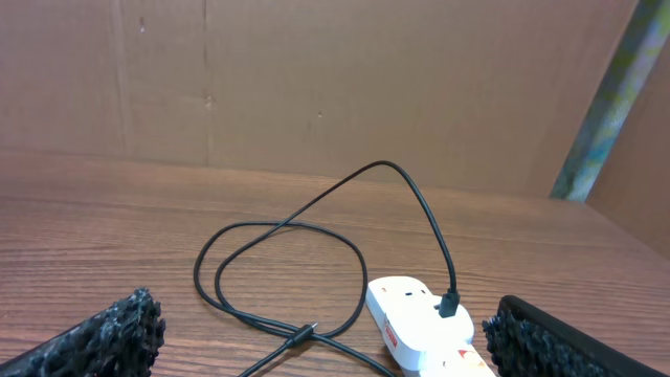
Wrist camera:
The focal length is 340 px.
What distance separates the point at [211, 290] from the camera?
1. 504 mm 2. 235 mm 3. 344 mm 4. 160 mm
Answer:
3. 344 mm
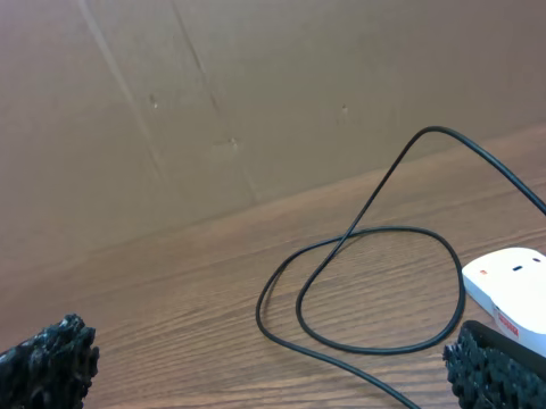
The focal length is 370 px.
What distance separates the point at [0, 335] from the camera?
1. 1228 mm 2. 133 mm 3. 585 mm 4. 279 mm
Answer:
3. 585 mm
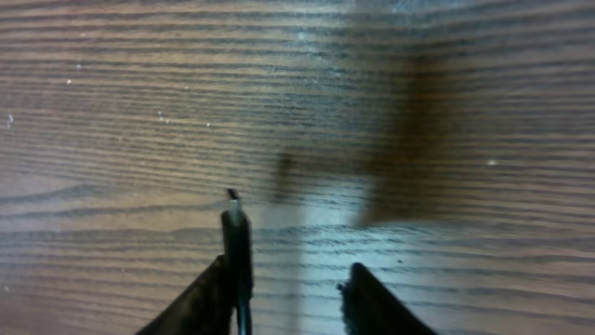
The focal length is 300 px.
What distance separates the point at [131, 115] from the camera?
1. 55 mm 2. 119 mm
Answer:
2. 119 mm
